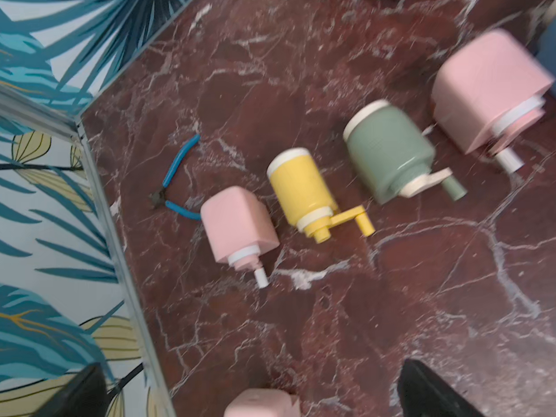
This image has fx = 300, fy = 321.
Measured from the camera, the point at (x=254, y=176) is 39.3 cm away.
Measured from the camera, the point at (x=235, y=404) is 27.9 cm away.
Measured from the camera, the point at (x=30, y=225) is 40.8 cm away.
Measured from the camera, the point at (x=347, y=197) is 35.0 cm away.
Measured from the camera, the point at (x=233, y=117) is 42.0 cm away.
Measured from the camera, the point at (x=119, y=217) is 45.8 cm away.
